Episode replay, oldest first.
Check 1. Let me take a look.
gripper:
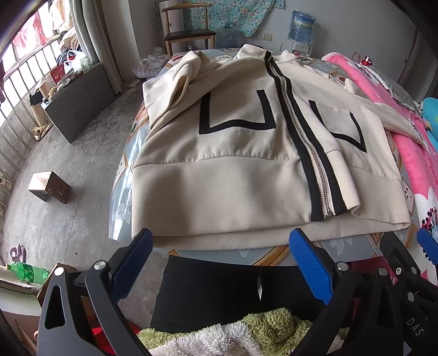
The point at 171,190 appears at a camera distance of 17.9 centimeters.
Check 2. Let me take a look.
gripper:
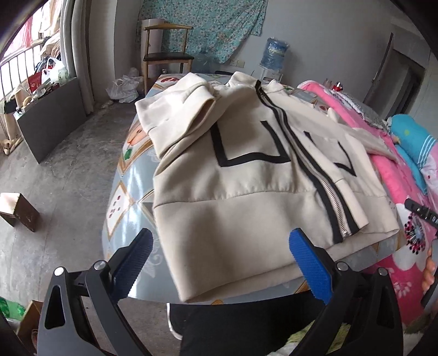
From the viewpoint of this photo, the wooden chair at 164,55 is 101.1 centimeters away.
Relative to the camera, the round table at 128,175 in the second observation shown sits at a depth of 21.1 centimeters.
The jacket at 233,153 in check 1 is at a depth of 20.1 centimeters.
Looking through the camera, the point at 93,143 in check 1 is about 88.6 centimeters away.
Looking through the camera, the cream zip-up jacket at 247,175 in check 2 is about 20.2 centimeters away.
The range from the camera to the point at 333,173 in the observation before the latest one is 17.9 centimeters.
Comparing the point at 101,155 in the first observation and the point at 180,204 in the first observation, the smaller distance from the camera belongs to the point at 180,204 in the first observation.
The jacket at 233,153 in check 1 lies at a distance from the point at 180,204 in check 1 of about 8.6 centimeters.
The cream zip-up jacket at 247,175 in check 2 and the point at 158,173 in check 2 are 10.6 centimeters apart.
